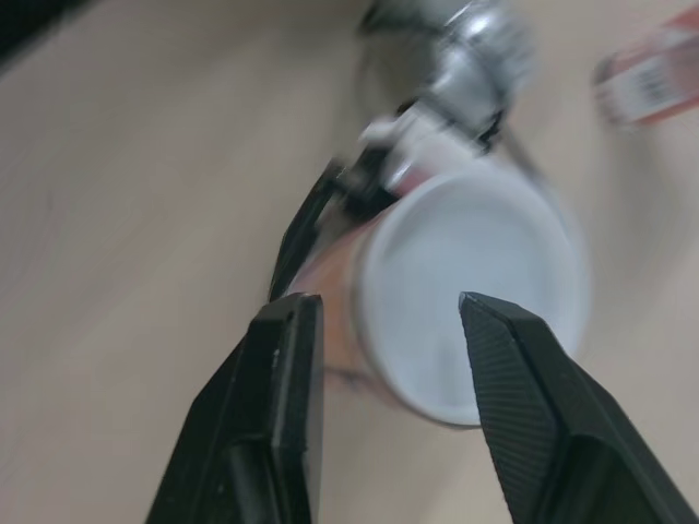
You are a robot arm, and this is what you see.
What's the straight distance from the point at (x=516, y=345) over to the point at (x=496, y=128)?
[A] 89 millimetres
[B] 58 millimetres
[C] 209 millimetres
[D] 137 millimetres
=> [C] 209 millimetres
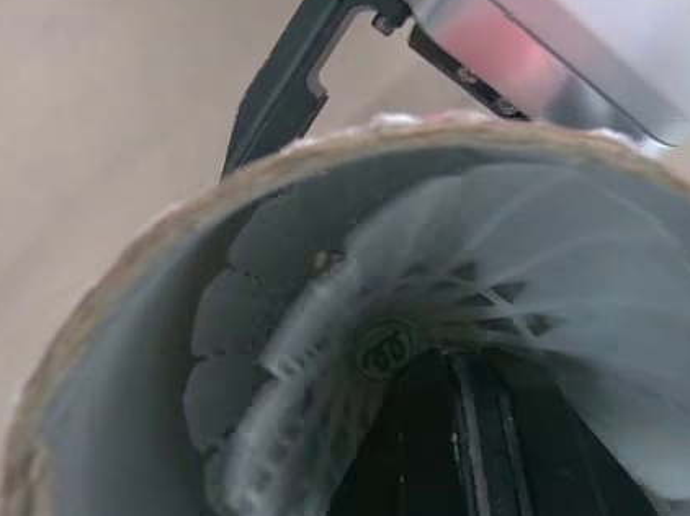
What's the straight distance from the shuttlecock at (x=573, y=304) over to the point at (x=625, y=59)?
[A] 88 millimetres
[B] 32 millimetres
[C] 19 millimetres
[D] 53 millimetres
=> [B] 32 millimetres
